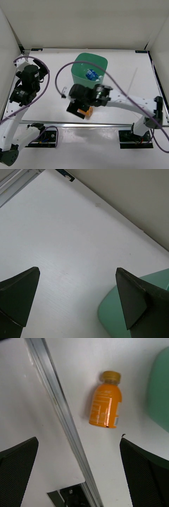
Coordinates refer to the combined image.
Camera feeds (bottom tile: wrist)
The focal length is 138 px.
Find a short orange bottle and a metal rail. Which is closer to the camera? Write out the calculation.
Short orange bottle: pixel (106, 405), depth: about 26.9 cm
Metal rail: pixel (59, 408), depth: about 32.8 cm
Compare the depths: 26.9 < 32.8
Answer: short orange bottle
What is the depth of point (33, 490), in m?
0.418
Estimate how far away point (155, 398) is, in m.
0.299
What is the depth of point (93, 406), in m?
0.287
